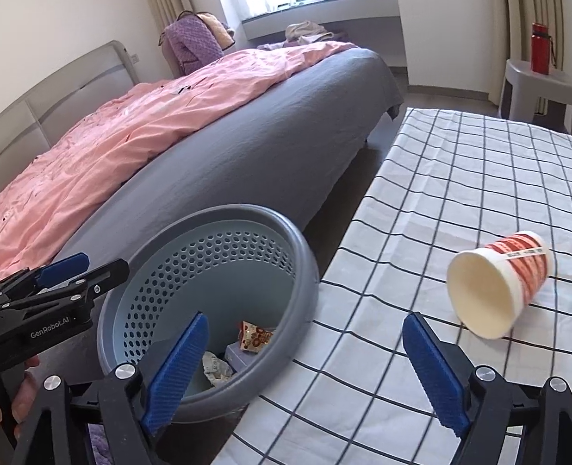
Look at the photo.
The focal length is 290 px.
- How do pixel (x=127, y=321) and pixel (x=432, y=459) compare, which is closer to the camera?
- Going with pixel (x=432, y=459).
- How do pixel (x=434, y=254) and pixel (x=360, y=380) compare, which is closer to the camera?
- Going with pixel (x=360, y=380).
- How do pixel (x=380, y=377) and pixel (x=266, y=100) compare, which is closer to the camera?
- Going with pixel (x=380, y=377).
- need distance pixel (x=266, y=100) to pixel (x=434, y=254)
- That's roughly 21.4 inches.
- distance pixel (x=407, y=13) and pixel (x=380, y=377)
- Around 79.6 inches, point to point.
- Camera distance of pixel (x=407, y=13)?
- The camera is 51.2 inches from pixel (x=407, y=13).
